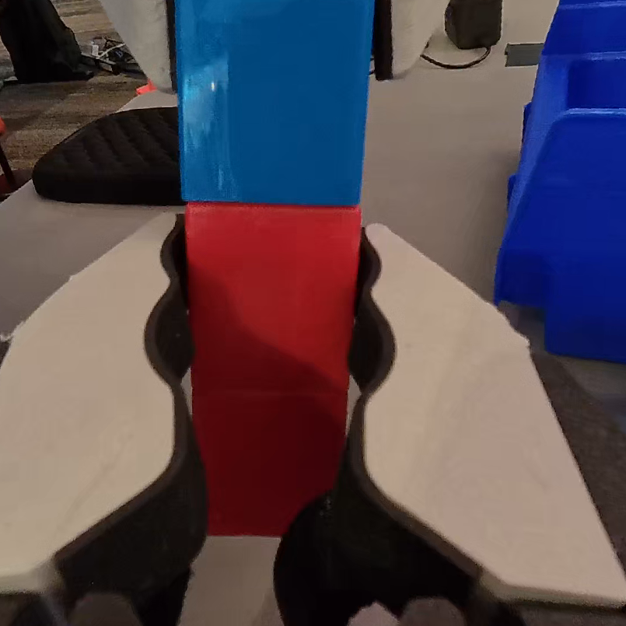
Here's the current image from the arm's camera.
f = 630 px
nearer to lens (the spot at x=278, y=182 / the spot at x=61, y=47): spot at x=278, y=182
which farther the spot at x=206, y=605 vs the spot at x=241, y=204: spot at x=206, y=605
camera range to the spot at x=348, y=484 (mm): 76
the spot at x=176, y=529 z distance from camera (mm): 72
